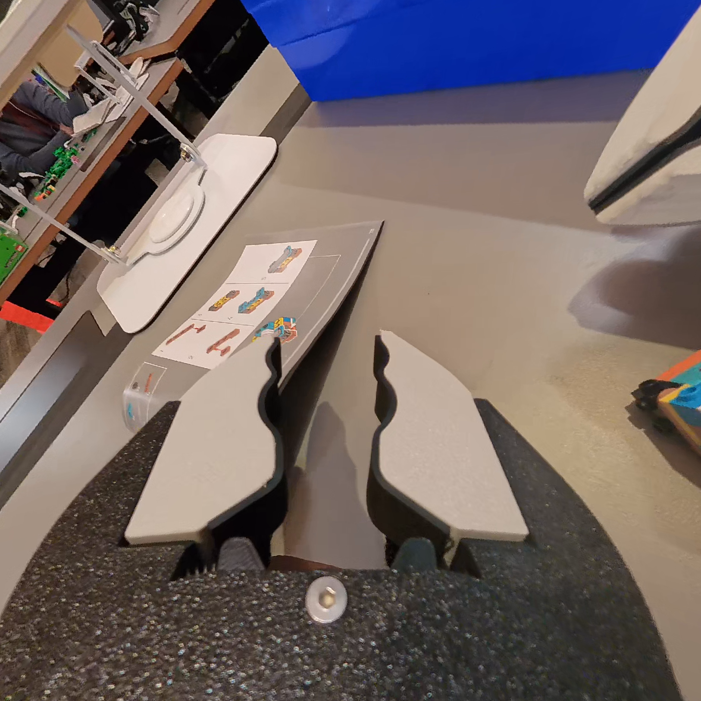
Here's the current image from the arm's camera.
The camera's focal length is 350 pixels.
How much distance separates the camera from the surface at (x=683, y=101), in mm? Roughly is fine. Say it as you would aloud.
eighty-nine millimetres

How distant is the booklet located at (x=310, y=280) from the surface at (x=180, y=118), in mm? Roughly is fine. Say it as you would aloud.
two thousand one hundred one millimetres

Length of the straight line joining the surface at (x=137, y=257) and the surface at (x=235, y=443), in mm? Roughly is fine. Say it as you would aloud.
three hundred sixty millimetres

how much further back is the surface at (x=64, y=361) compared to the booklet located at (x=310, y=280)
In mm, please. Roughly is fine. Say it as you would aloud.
one hundred thirty-six millimetres

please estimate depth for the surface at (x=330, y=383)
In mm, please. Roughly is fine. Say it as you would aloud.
one hundred eighty-six millimetres

